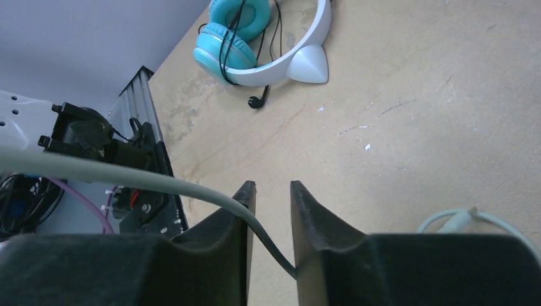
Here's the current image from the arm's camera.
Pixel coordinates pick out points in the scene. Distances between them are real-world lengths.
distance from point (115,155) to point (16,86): 0.363 m
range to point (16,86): 0.560 m
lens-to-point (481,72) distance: 0.217 m
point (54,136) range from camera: 0.340 m
